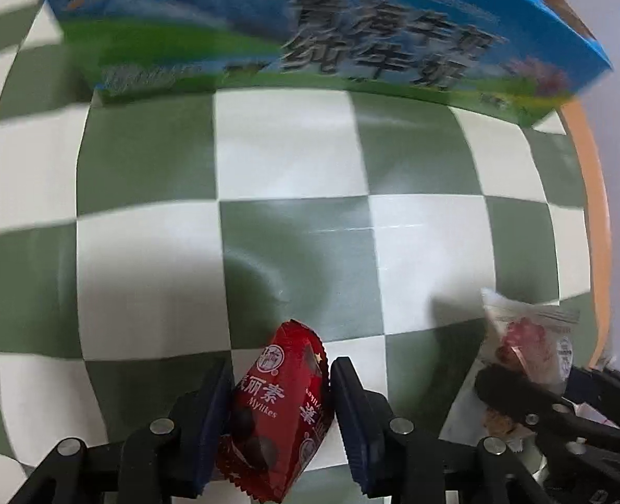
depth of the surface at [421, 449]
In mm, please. 66 millimetres
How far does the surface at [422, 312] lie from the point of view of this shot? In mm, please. 168 millimetres
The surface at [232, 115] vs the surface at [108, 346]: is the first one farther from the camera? Yes
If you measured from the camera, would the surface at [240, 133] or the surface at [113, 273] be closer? The surface at [113, 273]
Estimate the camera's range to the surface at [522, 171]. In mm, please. 204 millimetres
